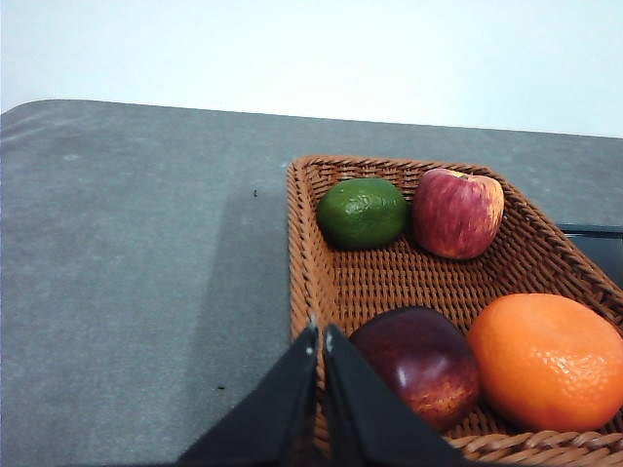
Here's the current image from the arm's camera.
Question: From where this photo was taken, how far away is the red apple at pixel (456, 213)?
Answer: 33.1 cm

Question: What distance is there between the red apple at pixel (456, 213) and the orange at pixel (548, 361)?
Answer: 14.7 cm

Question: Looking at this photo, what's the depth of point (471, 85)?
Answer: 71.2 cm

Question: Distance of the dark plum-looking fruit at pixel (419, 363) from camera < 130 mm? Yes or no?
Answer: no

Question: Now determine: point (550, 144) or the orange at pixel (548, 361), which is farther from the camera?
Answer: point (550, 144)

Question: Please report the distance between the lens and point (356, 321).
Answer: 29.6 cm

